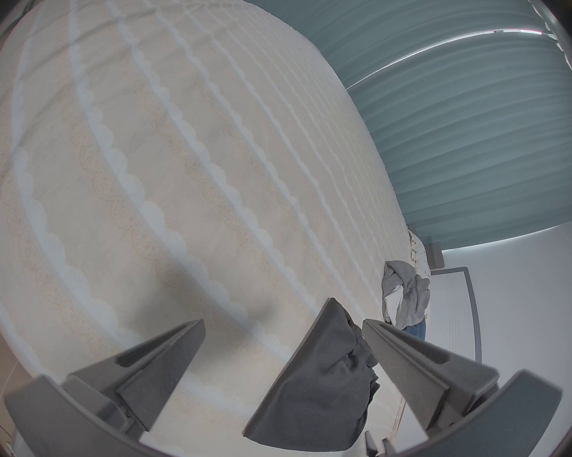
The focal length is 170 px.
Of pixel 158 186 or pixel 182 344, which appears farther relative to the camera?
pixel 158 186

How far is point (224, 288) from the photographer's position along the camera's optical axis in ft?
0.48

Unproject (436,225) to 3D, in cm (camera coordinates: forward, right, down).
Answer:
(133.9, 142.9, -5.3)

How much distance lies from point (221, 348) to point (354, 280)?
285 mm

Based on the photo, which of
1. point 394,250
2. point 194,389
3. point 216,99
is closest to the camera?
point 194,389

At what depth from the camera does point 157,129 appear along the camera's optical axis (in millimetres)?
129

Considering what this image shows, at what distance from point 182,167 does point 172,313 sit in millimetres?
127

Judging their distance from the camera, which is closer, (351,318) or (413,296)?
(351,318)

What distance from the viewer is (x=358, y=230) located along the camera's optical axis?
39.6 centimetres

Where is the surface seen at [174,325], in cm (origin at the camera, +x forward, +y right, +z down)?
(10.8, -8.7, 7.5)

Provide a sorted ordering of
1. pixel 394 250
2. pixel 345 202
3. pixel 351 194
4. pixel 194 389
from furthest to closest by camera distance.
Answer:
pixel 394 250 > pixel 351 194 > pixel 345 202 > pixel 194 389

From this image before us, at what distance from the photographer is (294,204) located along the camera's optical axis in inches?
9.69

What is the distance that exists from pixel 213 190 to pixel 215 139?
0.212 feet

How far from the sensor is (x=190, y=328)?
7.3cm

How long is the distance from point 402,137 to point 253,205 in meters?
1.52

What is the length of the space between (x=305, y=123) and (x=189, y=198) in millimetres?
302

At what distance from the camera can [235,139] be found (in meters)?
0.20

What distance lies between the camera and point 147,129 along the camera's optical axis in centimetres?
12.1

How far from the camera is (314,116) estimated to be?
380 millimetres

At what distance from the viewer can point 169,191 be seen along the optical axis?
0.428 ft

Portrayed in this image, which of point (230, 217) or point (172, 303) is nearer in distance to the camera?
point (172, 303)

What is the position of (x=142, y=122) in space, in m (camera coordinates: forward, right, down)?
(0.118, -0.133, -0.103)

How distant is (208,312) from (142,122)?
187mm
